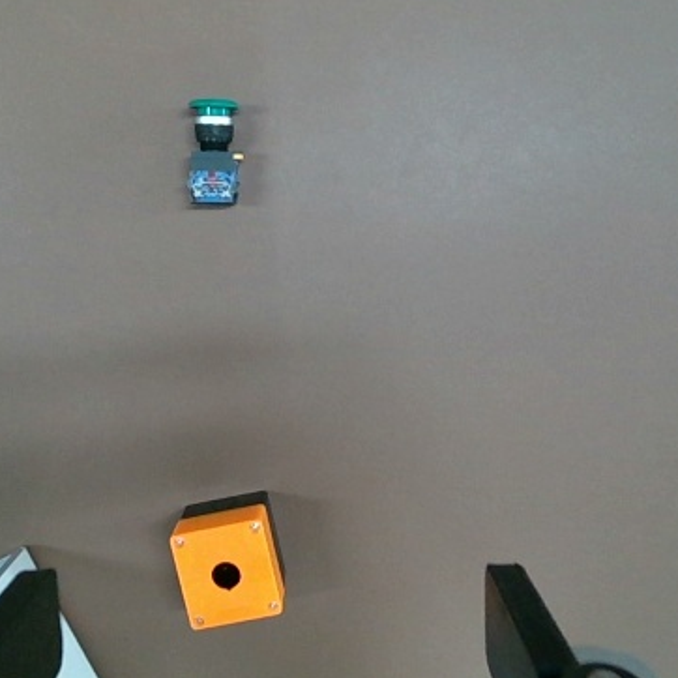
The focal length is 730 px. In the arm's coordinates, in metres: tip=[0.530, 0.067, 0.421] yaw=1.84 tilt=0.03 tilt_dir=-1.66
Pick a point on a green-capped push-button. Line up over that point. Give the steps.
Green-capped push-button: pixel (212, 145)
Where the gripper would land: (319, 334)
Offset right in the image ≈ -0.079 m
Offset up in the image ≈ 0.149 m
Image right, in the arm's axes = (cos(yaw), sin(yaw)) = (cos(1.84), sin(1.84)) = (-0.266, 0.964)
Image up, in the arm's axes = (-sin(yaw), cos(yaw)) = (-0.964, -0.266)
Move = offset right × image right + offset up × image up = -0.079 × (-0.266, 0.964) + 0.149 × (-0.964, -0.266) = (-0.123, -0.116) m
New position = tip + move = (0.530, 0.067) + (-0.123, -0.116) = (0.407, -0.049) m
Length of the move = √((-0.123)² + (-0.116)²) = 0.169 m
Lined up already (within 0.02 m)? 0.169 ≥ 0.02, so no
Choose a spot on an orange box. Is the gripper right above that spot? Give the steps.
Orange box: pixel (225, 564)
Where the gripper would land: (319, 334)
Offset right in the image ≈ -0.074 m
Offset up in the image ≈ -0.174 m
Image right, in the arm's axes = (cos(yaw), sin(yaw)) = (cos(1.84), sin(1.84)) = (-0.266, 0.964)
Image up, in the arm's axes = (-sin(yaw), cos(yaw)) = (-0.964, -0.266)
Move = offset right × image right + offset up × image up = -0.074 × (-0.266, 0.964) + (-0.174) × (-0.964, -0.266) = (0.187, -0.025) m
New position = tip + move = (0.530, 0.067) + (0.187, -0.025) = (0.717, 0.042) m
Length of the move = √(0.187² + (-0.025)²) = 0.189 m
Lined up (within 0.02 m)? 0.189 ≥ 0.02, so no
